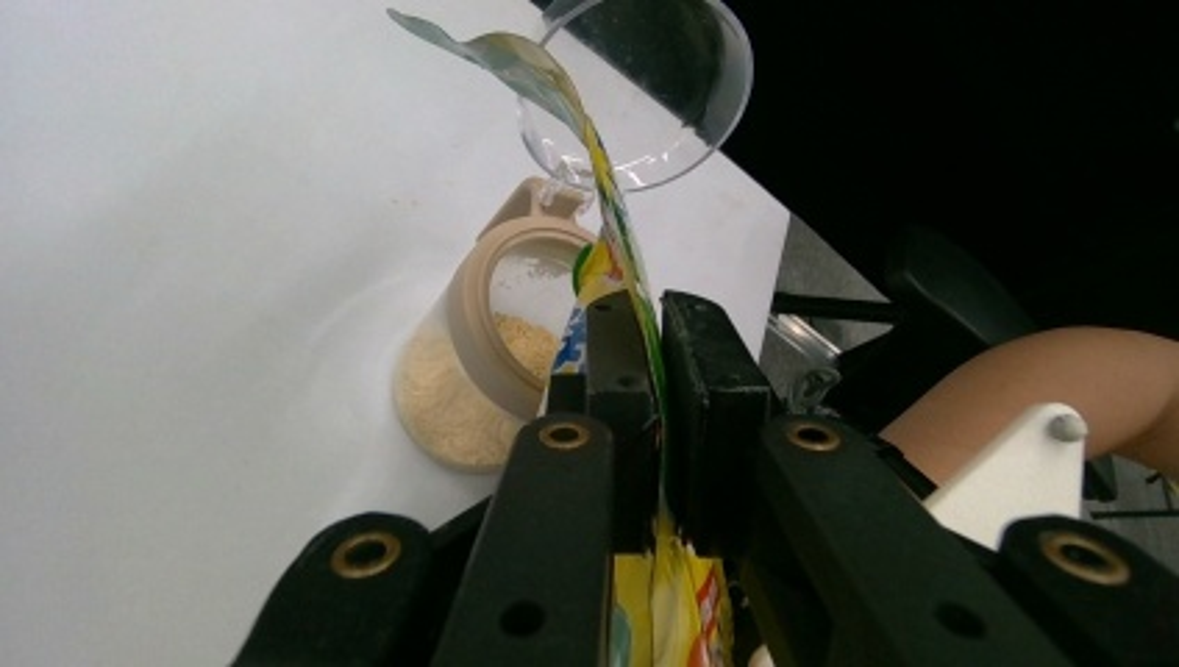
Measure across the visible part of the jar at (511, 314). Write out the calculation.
Actual size: about 12.0 cm
Endpoints: (425, 449), (578, 213)
Size in the image = sqrt((578 - 425)^2 + (449 - 213)^2) = 281 px
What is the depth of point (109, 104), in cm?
25.8
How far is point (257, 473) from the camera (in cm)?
23.2
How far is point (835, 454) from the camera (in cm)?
7.0
